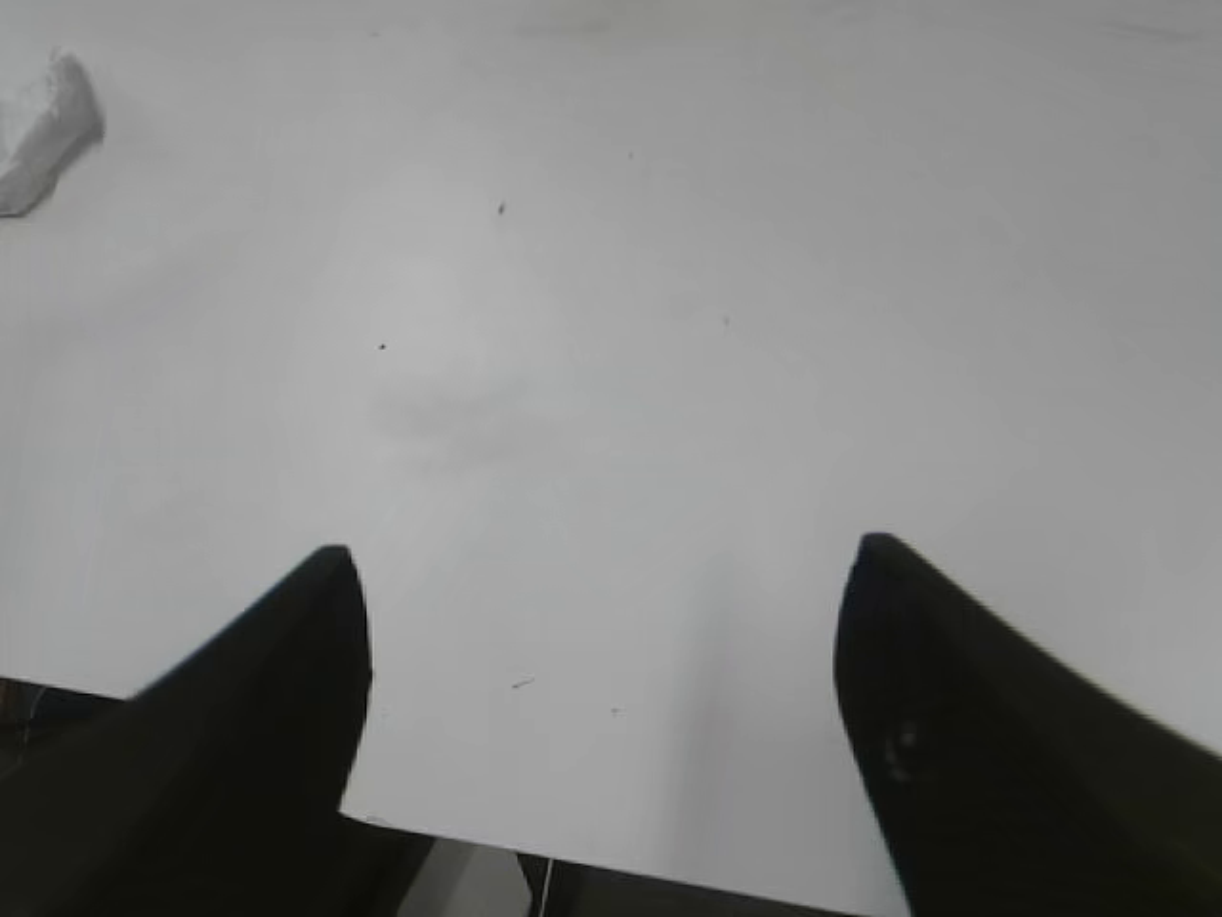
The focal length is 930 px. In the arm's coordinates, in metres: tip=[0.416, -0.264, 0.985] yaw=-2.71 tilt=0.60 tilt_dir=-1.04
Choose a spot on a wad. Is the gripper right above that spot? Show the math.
Wad: pixel (42, 130)
Where the gripper would land: (638, 596)
Gap right in the picture ≈ -0.202 m
Gap up in the picture ≈ 0.161 m
Picture right, in the arm's axes = (cos(yaw), sin(yaw)) = (cos(-2.71), sin(-2.71)) = (-0.908, -0.418)
Picture up, in the arm's axes = (-sin(yaw), cos(yaw)) = (0.418, -0.908)
Move = gap right × picture right + gap up × picture up = -0.202 × (-0.908, -0.418) + 0.161 × (0.418, -0.908) = (0.251, -0.062) m
Target = tip + move = (0.416, -0.264) + (0.251, -0.062) = (0.667, -0.326) m
Length of the move = √(0.251² + (-0.062)²) = 0.259 m
Lined up (within 0.02 m)? 0.259 ≥ 0.02, so no
